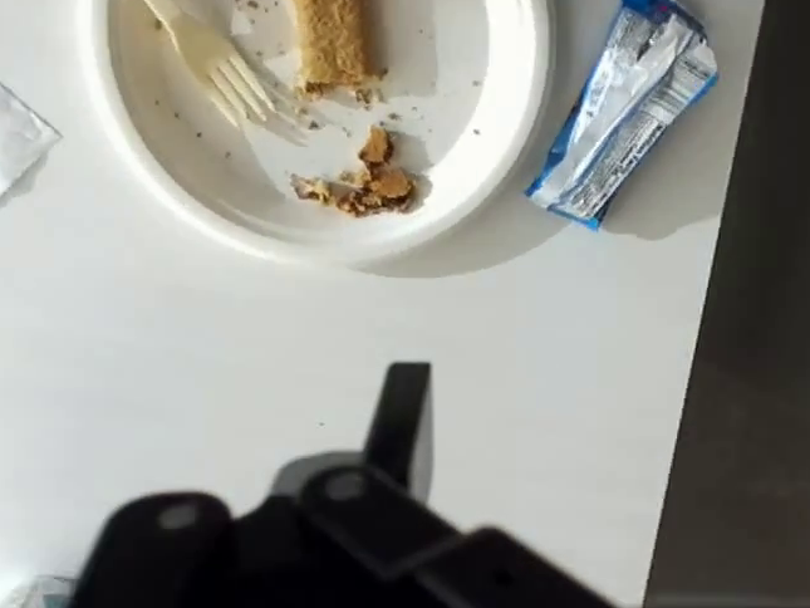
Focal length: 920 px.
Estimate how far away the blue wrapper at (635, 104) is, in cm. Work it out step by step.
Physical size ≈ 12.4 cm
Edges: (578, 222), (682, 8)
Apparent size = √((682 − 578)² + (222 − 8)²) = 238 px
Distance = focal length × physical size / apparent size = 920 × 12.4 / 238 = 47.9 cm
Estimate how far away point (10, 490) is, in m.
0.495
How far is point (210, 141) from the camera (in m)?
0.459
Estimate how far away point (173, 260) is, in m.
0.477
